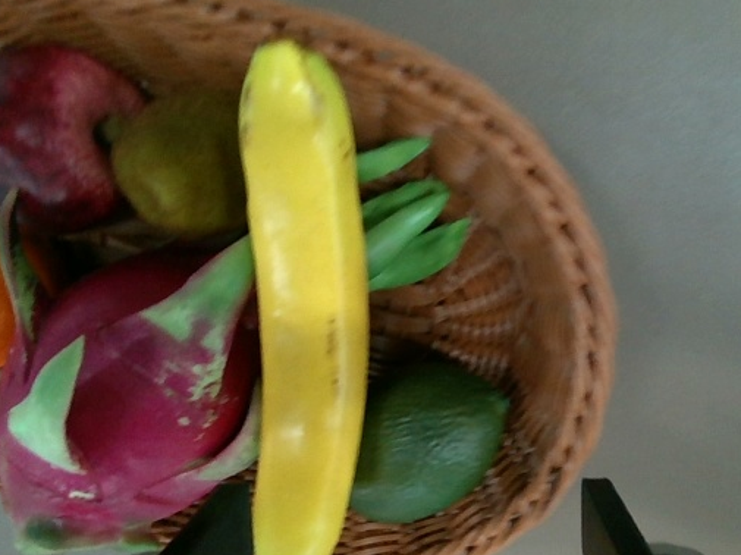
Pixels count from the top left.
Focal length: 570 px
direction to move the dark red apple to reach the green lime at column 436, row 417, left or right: right
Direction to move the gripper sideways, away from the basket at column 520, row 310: left.
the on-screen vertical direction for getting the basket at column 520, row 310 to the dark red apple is up
